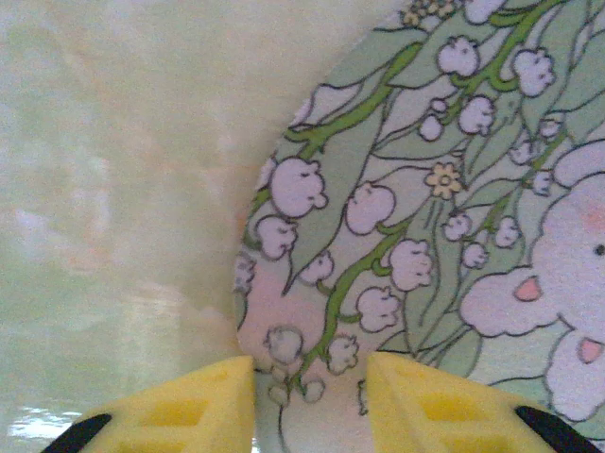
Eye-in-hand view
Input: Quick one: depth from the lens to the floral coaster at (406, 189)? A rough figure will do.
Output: 9 cm
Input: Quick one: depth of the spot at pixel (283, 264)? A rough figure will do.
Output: 9 cm
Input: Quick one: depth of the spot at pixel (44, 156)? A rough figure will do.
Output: 8 cm
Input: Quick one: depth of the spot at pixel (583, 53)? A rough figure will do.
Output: 8 cm
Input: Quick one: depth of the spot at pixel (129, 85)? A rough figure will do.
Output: 8 cm
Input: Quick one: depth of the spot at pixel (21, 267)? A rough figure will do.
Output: 9 cm
